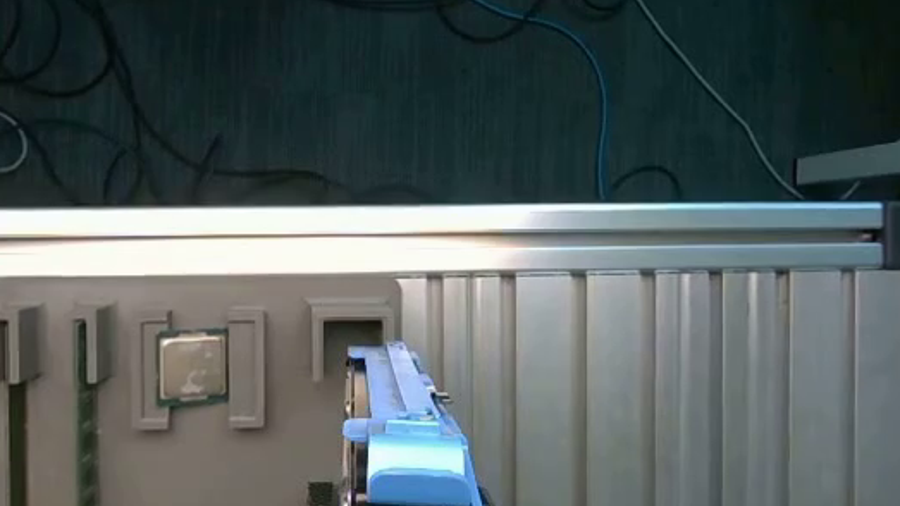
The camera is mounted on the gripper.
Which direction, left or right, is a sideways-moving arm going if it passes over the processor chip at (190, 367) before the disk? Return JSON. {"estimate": "right"}
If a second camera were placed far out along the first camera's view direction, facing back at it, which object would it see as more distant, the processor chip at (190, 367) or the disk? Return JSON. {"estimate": "the disk"}
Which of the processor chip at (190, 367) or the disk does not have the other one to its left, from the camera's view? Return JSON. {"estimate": "the processor chip"}
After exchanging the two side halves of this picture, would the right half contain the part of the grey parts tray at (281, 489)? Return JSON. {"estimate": "yes"}
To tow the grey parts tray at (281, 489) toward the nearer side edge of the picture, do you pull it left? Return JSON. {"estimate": "yes"}
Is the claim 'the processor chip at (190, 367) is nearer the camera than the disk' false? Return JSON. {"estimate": "yes"}
